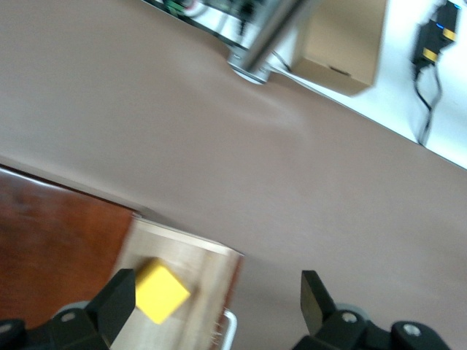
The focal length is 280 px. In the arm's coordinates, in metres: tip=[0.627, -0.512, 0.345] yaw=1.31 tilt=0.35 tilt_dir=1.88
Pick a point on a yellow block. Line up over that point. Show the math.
Yellow block: at (161, 293)
Spot straight below the gripper: (182, 244)
Error right in the image ≈ -0.026 m
Error up in the image ≈ -0.055 m
Image right, in the arm's axes = (cos(yaw), sin(yaw)) = (cos(1.31), sin(1.31)) = (0.258, 0.966)
Image up, in the arm's axes = (-sin(yaw), cos(yaw)) = (-0.966, 0.258)
Move = error right × image right + error up × image up = -0.026 × (0.258, 0.966) + (-0.055) × (-0.966, 0.258) = (0.046, -0.039) m
New position = tip + move = (0.627, -0.512) + (0.046, -0.039) = (0.673, -0.551) m
Length of the move = √(0.046² + (-0.039)²) = 0.060 m
Lined up before moving (within 0.02 m)? 0.060 ≥ 0.02, so no
